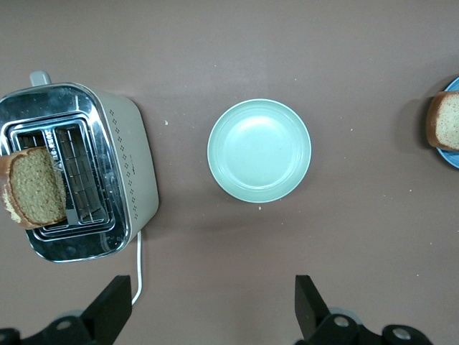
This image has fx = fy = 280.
For the toaster, the stationary target, which direction must the mint-green plate at pixel (259, 147) be moved horizontally in the image?
left

down or up in the image to keep the gripper away from the toaster?
down

Does the toaster lie closer to the camera than the mint-green plate at pixel (259, 147), or farther from it?
closer

